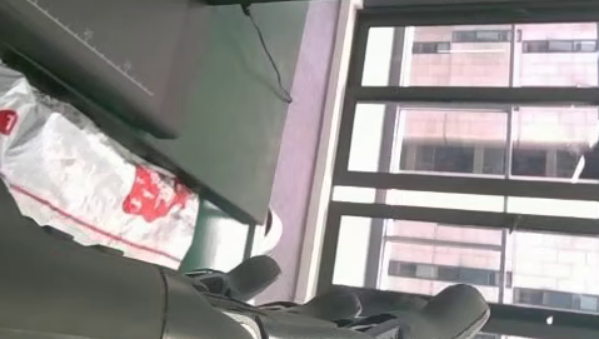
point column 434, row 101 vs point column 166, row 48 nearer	point column 166, row 48
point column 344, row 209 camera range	2.75 metres
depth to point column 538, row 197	2.41 metres
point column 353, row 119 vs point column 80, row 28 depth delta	2.49 metres
